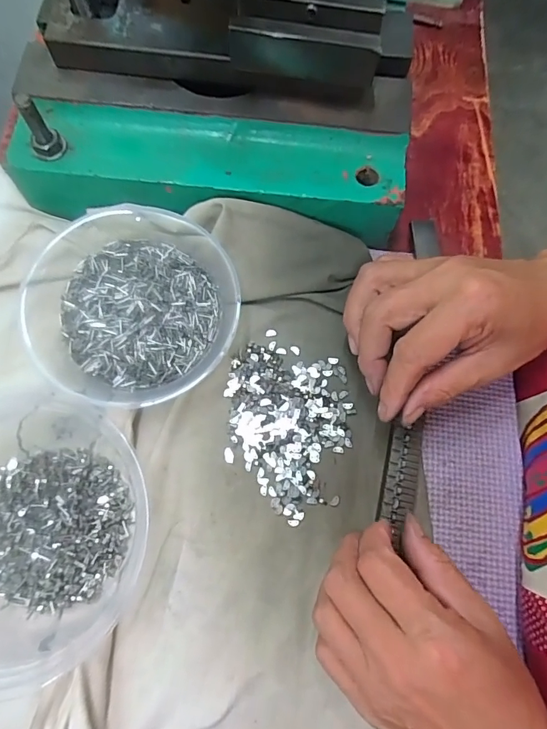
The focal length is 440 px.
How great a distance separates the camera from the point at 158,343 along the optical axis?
26.5 cm

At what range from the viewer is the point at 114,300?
26.7 centimetres

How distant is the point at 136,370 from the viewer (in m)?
0.26

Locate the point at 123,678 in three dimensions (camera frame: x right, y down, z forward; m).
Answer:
(-0.080, 0.168, 0.233)

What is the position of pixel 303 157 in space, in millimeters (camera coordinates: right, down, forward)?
(19, -135, 284)

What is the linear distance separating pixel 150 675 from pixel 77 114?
33.8 centimetres

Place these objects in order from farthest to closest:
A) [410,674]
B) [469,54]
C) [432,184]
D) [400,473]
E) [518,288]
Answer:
[469,54]
[432,184]
[400,473]
[518,288]
[410,674]

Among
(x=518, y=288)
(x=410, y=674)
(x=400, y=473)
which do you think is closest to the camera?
(x=410, y=674)

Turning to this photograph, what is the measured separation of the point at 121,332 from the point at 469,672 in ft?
0.79

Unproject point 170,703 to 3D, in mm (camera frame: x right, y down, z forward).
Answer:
(-54, 178, 229)

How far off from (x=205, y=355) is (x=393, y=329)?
11.0cm

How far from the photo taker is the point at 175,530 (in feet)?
0.84

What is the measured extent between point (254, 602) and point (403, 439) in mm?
126

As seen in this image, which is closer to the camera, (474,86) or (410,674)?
(410,674)

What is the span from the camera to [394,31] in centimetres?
30.4

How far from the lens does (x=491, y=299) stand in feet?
0.69

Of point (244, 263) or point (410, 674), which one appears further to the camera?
point (244, 263)

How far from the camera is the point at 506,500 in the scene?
0.883ft

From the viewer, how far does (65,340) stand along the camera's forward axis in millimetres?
264

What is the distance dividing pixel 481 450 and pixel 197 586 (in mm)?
192

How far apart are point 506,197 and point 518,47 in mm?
587

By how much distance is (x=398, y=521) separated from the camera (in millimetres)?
251
